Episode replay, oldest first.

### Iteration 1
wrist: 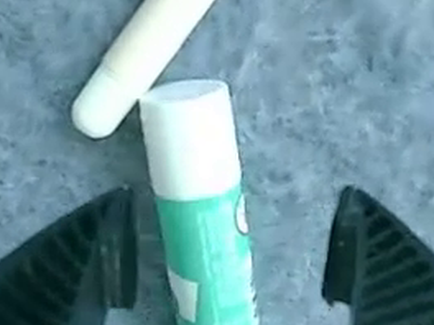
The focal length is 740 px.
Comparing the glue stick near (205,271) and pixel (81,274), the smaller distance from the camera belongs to pixel (81,274).
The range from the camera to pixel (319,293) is 188 mm.
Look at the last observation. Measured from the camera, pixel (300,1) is 164 mm away.
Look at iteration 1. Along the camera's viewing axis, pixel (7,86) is 168 mm out.

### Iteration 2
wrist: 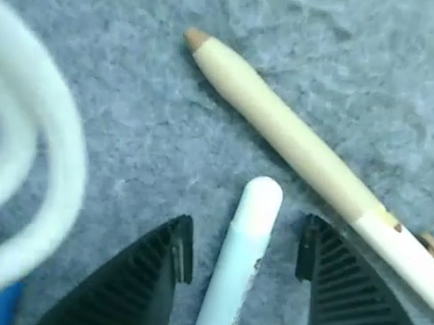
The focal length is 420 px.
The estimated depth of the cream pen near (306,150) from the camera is 113 mm.
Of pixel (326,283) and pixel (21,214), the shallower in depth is pixel (326,283).
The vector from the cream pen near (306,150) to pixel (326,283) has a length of 35 mm.
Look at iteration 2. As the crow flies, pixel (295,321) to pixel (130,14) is 105 mm.
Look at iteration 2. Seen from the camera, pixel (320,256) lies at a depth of 105 mm.
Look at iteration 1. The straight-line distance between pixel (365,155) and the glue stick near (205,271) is 47 mm.
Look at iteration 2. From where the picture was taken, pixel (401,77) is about 115 mm away.
